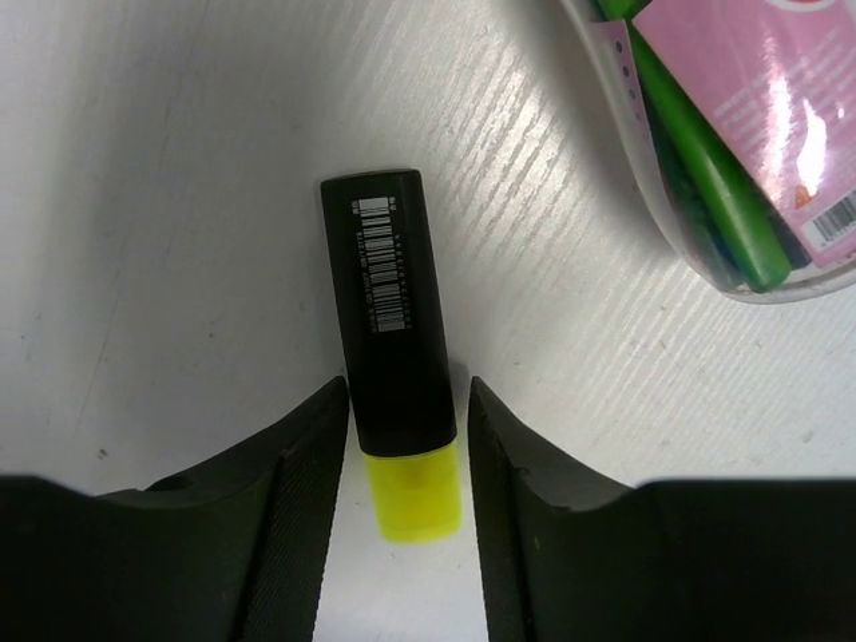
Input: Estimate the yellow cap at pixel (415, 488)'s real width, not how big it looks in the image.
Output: about 0.025 m
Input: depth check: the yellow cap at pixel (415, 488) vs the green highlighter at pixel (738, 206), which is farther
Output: the yellow cap
